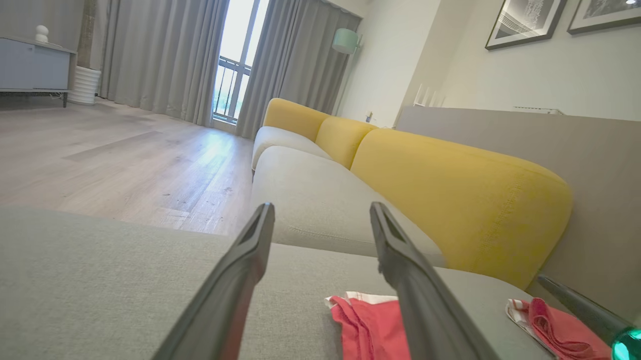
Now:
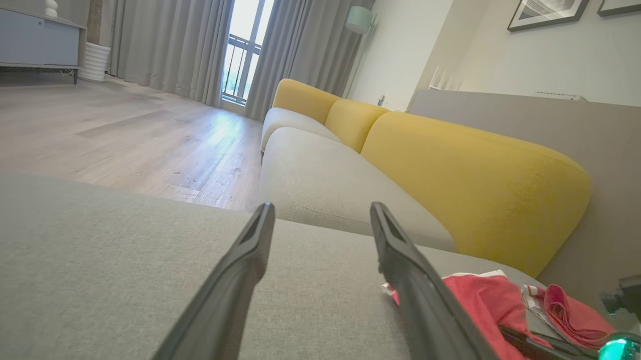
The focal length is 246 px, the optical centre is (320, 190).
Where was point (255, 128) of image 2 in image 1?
[246, 146]
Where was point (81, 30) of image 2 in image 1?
[71, 54]
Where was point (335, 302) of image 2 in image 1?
[319, 327]
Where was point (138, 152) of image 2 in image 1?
[127, 174]
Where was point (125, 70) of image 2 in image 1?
[115, 93]
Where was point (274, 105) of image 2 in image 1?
[265, 123]
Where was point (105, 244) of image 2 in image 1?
[90, 278]
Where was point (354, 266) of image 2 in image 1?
[340, 288]
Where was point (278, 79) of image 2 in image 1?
[268, 98]
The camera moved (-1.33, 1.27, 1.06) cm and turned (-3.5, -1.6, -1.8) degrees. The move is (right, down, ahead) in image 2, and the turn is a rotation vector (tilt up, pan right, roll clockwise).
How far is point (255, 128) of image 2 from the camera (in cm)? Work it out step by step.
Same point in image 1: (246, 146)
Lens distortion: small
Without the rotation = (246, 146) rotated by (3.5, 1.6, 1.8) degrees = (254, 128)
Shift in x = 254 - 255 = -1 px, too small to triangulate
Estimated depth ≈ 285.5 cm
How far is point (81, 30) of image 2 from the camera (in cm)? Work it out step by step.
Same point in image 1: (71, 54)
Lens distortion: too large to triangulate
Estimated depth ≈ 190.1 cm
